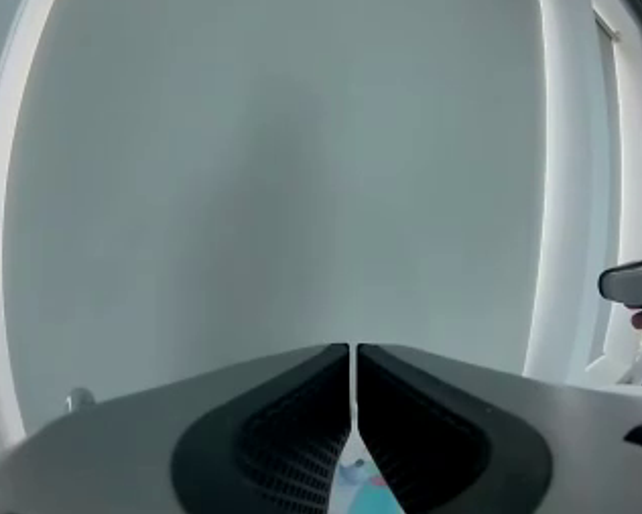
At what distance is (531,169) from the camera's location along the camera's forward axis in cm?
88.2

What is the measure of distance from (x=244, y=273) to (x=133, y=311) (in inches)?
8.51

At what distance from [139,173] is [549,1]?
61.40 inches

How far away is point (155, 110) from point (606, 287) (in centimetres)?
66.7

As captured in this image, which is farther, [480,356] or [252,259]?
[480,356]

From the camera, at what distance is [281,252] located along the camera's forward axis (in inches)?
24.06

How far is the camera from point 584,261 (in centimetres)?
84.0

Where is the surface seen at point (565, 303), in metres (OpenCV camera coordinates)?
(0.855, 0.203, 0.905)

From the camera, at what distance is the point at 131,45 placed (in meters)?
0.432

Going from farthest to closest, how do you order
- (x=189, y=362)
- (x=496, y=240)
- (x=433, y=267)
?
(x=496, y=240), (x=433, y=267), (x=189, y=362)

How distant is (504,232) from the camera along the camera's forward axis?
2.842 feet

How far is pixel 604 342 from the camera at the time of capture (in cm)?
139.8

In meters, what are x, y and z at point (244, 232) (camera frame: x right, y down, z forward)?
(-0.144, -0.044, 0.578)

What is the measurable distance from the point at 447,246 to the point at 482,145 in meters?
0.324

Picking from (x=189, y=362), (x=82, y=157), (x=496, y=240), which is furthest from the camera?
(x=496, y=240)

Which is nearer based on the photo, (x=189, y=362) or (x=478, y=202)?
(x=189, y=362)

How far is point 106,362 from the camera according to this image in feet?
1.722

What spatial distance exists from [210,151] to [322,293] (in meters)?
0.361

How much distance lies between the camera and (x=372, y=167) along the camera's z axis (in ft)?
2.140

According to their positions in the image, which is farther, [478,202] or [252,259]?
[478,202]

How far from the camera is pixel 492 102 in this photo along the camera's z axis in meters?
0.765

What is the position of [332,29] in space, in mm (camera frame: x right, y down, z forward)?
(13, -493, 554)

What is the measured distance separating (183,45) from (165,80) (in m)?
0.076
